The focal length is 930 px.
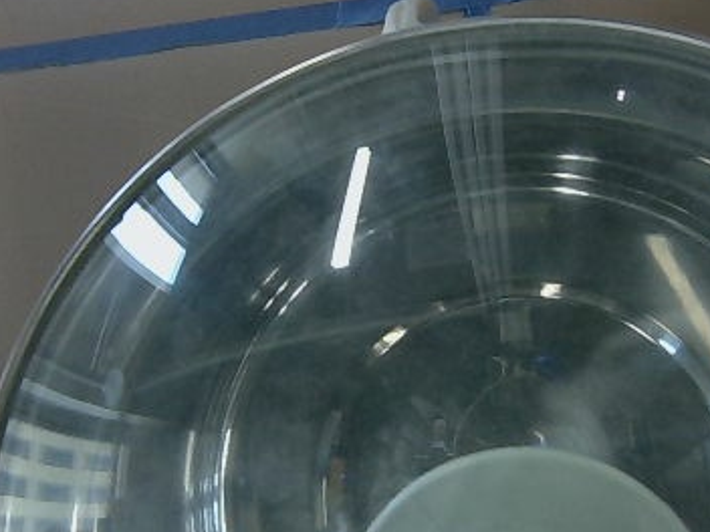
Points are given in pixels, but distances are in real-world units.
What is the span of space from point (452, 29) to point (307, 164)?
1.79 inches

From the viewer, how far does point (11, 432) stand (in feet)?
0.686

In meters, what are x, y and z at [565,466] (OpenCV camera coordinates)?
(0.036, 0.034, 0.156)

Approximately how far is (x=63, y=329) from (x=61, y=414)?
0.065 ft

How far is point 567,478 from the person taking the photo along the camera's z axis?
0.154 meters

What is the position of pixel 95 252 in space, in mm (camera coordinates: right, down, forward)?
(-56, -3, 209)

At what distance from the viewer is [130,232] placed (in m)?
0.211

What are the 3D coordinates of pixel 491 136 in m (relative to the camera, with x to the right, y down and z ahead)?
(0.031, -0.030, 0.213)

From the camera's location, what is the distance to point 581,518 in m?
0.148

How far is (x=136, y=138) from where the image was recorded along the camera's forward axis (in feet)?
1.170

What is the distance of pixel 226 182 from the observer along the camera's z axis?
0.214 m

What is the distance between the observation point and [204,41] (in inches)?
13.89

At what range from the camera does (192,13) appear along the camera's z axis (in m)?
0.354

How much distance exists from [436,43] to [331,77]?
0.078 ft

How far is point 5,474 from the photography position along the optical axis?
21.0cm
